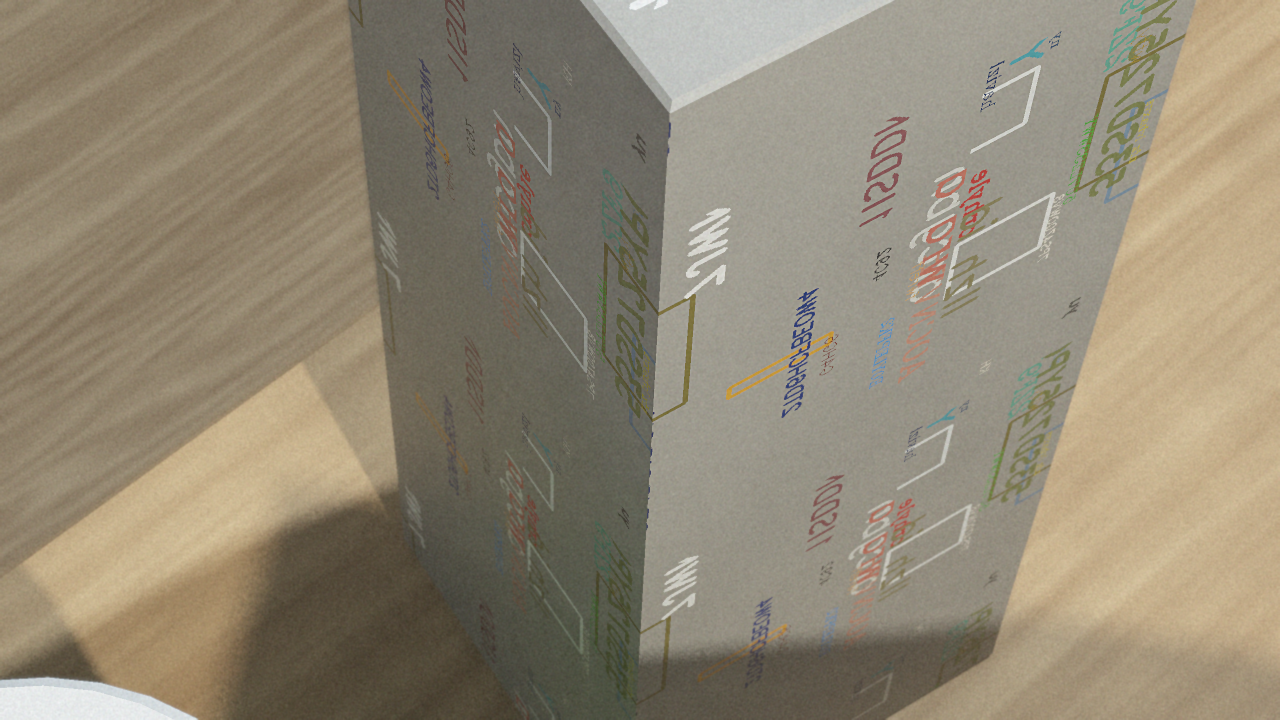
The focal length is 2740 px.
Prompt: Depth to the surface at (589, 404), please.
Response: roughly 35.1 cm

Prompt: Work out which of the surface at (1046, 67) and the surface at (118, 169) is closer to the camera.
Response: the surface at (1046, 67)

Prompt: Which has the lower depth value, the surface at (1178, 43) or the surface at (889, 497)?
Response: the surface at (1178, 43)

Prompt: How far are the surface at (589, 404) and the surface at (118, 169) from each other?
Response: roughly 95.6 cm

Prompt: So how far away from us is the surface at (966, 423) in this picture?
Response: roughly 39.1 cm

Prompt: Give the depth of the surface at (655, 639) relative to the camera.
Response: roughly 38.6 cm

